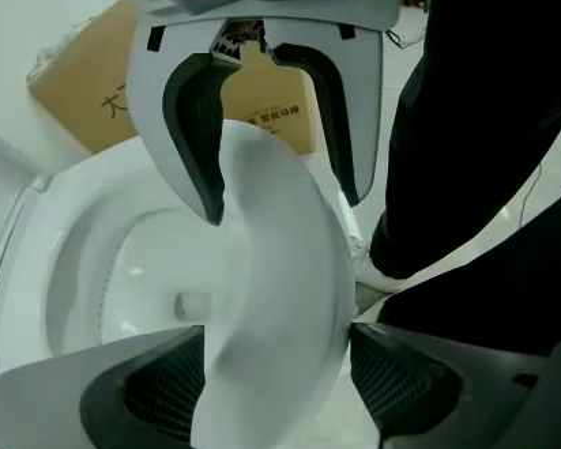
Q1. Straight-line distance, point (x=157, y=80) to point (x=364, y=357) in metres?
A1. Roughly 0.139 metres in a straight line.

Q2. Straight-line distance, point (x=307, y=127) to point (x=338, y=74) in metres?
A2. Roughly 0.599 metres in a straight line.

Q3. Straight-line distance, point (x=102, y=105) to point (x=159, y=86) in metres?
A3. Roughly 0.697 metres in a straight line.

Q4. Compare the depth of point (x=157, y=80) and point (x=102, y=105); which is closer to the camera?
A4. Point (x=157, y=80) is in front.

